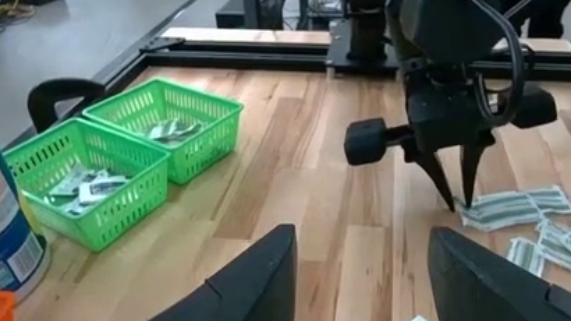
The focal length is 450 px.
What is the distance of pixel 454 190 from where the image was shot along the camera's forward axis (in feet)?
1.524

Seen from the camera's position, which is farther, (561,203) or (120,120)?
(120,120)

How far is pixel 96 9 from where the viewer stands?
4.172m

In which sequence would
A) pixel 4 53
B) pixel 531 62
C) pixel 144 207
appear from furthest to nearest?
pixel 4 53, pixel 531 62, pixel 144 207

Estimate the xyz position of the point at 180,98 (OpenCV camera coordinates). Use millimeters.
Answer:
(-133, -79, 599)

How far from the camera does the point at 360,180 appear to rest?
495mm

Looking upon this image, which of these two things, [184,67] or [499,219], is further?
[184,67]

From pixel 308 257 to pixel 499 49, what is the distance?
0.528 meters

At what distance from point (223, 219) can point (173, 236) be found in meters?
0.050

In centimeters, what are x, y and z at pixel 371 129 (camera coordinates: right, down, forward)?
(8.3, -3.0, 43.1)

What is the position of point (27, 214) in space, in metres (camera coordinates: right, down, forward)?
(-0.215, 0.045, 0.397)

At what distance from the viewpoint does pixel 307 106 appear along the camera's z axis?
0.647m

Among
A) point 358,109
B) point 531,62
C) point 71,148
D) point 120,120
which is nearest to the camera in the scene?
point 71,148

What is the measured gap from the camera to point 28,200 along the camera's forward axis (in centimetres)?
42.1

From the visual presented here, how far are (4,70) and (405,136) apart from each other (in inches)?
134.18

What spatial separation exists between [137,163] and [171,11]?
3783 mm

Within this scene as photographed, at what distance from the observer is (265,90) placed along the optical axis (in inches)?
27.46

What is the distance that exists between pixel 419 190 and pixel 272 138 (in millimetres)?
202

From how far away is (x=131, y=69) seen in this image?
75.0 cm

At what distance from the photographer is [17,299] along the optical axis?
0.388 m

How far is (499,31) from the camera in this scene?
1.006ft

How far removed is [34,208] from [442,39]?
382 millimetres

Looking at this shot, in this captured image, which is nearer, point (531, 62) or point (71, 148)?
point (71, 148)
